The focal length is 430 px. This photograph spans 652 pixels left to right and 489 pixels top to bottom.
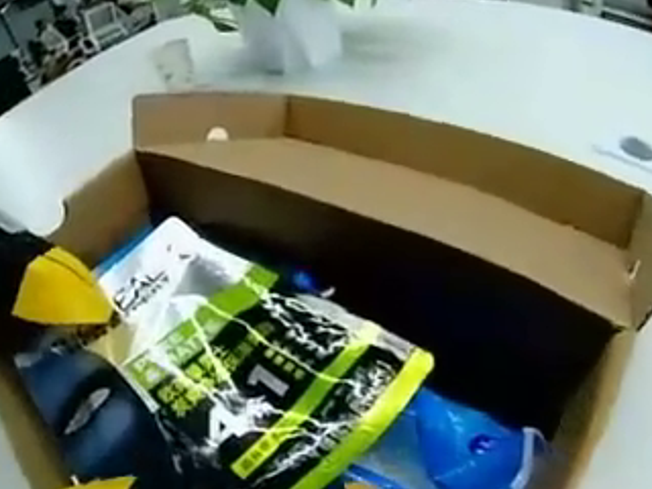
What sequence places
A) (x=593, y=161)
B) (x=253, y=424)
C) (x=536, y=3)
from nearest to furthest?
(x=253, y=424), (x=593, y=161), (x=536, y=3)

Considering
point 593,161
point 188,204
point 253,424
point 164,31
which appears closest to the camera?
point 253,424

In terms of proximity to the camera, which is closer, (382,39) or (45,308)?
(45,308)

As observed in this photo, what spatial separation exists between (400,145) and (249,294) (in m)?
0.190

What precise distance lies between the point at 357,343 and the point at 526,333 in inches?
2.41

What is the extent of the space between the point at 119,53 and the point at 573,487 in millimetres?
1515

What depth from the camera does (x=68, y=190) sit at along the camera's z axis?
46.1 centimetres

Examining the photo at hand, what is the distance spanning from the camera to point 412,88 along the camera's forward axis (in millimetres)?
474

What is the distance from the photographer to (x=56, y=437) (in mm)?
133

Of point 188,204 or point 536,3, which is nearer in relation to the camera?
point 188,204

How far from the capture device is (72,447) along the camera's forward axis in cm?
12.9

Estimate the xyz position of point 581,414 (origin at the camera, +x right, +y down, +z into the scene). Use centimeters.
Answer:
(7.8, 4.6, 10.4)

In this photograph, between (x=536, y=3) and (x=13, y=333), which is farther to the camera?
(x=536, y=3)

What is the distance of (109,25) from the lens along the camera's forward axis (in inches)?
167.58

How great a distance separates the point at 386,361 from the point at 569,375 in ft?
0.221

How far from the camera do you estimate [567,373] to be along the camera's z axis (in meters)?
0.129

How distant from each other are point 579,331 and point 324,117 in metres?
0.276

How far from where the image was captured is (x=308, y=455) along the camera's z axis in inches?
4.74

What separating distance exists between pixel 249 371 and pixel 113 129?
1.892 feet

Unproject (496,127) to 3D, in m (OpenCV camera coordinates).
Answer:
(0.166, -0.112, 0.380)

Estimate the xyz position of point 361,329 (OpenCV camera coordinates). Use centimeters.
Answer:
(1.3, 3.0, 15.5)

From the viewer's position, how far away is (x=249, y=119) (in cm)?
34.5

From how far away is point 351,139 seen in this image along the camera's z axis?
1.115ft
